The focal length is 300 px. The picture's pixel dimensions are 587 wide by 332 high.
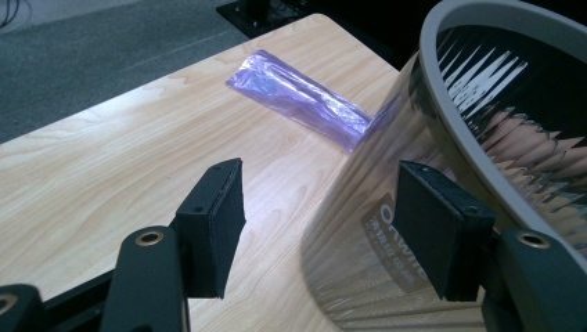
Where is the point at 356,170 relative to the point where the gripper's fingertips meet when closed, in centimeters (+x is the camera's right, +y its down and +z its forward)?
(3.3, -0.4, 8.8)

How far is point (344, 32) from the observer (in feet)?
1.946

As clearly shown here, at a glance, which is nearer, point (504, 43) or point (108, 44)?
point (504, 43)

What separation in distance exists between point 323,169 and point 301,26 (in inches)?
12.35

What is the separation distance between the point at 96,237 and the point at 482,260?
1.079ft

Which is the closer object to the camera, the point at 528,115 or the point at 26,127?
the point at 528,115

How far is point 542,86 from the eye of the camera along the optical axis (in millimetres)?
222

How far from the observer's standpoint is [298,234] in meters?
0.347

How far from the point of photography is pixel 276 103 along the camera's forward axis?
44.3cm

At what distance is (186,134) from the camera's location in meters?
0.380

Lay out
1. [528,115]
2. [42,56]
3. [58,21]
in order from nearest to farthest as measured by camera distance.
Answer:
1. [528,115]
2. [42,56]
3. [58,21]

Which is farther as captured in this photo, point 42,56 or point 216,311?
point 42,56

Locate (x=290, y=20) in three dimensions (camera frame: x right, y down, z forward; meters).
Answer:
(-0.019, -0.809, 1.657)

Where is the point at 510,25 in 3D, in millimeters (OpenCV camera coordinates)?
(150, -97, 206)

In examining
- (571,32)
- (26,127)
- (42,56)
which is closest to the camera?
(571,32)

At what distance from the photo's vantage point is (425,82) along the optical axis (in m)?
0.124

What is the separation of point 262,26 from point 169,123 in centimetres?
138.6

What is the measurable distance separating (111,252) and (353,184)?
0.800 ft

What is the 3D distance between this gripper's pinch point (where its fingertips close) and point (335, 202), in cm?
12.7

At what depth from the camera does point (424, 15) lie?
3.783ft

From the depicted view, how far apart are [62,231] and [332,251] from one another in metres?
0.259

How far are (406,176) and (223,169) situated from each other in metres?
0.058

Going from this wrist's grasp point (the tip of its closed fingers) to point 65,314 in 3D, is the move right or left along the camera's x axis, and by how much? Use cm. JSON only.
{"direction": "left", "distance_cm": 5.3}

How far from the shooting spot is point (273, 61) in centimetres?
48.6

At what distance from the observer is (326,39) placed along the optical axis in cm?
56.4

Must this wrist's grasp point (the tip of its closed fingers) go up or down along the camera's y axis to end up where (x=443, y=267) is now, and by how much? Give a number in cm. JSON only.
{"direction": "down", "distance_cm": 1.8}

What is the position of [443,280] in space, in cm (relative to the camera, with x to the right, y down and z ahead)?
(3.8, 2.9, 7.6)
